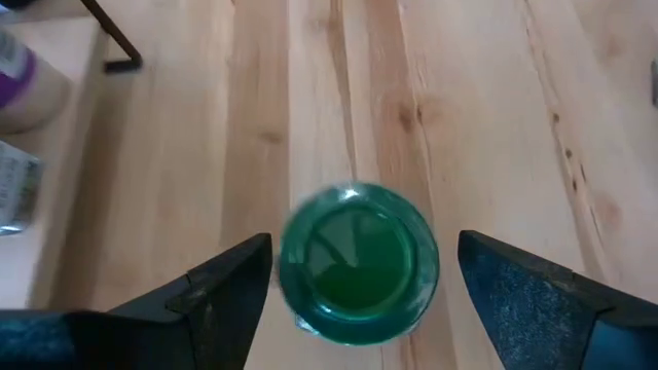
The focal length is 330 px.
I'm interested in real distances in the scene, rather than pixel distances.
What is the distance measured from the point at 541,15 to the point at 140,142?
313mm

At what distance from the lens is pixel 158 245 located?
0.207 metres

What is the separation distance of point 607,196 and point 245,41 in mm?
272

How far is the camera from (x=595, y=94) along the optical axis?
0.740ft

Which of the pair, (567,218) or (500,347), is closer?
(500,347)

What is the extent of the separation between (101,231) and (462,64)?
0.893 feet

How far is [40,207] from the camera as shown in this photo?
0.170 m

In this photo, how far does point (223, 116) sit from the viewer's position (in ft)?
0.779

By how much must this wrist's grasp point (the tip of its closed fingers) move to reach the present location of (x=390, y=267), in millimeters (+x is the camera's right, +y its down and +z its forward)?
(6, 2, -20)

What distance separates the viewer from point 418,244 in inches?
3.59

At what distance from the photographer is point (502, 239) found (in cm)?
19.5

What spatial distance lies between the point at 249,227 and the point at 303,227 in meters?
0.122

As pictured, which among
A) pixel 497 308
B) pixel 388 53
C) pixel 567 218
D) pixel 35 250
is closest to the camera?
pixel 497 308

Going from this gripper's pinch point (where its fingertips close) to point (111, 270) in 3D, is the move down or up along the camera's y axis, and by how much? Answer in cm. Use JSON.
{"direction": "down", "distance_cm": 3.2}

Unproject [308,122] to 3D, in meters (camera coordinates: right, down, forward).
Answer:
(-0.015, -0.045, 0.231)

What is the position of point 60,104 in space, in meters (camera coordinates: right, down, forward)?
(-0.157, -0.049, 0.191)

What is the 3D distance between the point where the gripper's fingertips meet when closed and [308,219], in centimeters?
2.4

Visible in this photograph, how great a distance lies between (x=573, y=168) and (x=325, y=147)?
0.158 m

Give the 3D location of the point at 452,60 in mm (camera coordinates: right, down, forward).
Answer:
(89, -94, 243)

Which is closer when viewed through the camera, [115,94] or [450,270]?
[450,270]

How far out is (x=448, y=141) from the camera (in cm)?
22.0

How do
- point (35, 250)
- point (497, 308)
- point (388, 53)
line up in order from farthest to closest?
1. point (388, 53)
2. point (35, 250)
3. point (497, 308)

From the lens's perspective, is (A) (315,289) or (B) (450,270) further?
(B) (450,270)

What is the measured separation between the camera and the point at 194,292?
66 millimetres

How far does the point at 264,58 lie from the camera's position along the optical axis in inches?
10.01

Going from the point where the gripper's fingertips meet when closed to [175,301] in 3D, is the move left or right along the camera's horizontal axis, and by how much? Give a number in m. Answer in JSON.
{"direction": "left", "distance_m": 0.039}

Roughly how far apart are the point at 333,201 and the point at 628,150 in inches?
8.75
